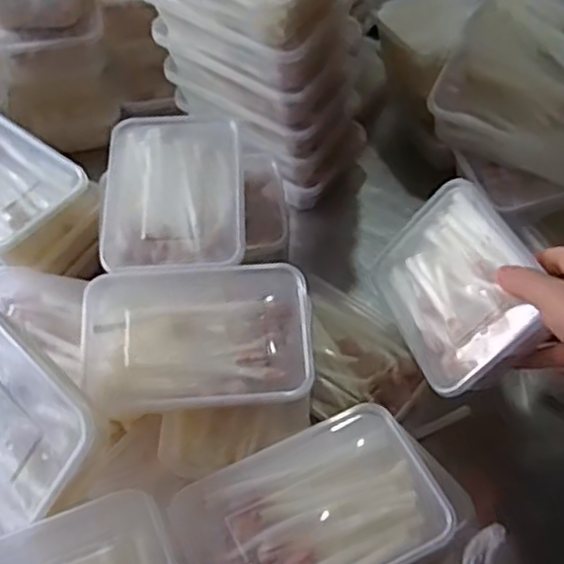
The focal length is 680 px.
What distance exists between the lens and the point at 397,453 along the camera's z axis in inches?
17.80

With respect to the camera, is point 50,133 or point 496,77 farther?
point 50,133

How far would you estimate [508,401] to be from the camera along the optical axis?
599 millimetres

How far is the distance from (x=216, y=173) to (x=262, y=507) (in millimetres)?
299

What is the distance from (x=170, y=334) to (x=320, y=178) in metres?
0.289

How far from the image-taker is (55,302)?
0.579 m

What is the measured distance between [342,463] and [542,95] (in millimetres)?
375

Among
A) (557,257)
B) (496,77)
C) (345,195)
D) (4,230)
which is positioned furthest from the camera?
(345,195)

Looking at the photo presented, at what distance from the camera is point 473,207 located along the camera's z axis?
0.562 metres

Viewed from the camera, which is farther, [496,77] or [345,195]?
[345,195]

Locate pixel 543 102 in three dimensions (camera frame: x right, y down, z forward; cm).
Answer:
(22.5, -14.7, 62.7)

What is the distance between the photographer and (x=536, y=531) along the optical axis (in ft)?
1.840

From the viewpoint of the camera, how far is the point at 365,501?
434 millimetres

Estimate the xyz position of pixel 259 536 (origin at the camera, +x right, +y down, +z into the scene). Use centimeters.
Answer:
(-1.5, 16.6, 41.9)

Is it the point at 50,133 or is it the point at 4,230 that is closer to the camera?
the point at 4,230

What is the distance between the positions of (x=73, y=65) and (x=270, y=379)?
17.08 inches

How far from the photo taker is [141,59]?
31.13 inches

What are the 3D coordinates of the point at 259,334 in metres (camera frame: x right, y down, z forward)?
(-0.017, 0.043, 0.508)

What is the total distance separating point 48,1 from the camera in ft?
2.195

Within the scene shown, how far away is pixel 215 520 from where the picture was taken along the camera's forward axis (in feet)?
1.396

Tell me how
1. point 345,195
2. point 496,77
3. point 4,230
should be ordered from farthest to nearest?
point 345,195 → point 496,77 → point 4,230

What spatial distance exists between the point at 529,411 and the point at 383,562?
0.812ft
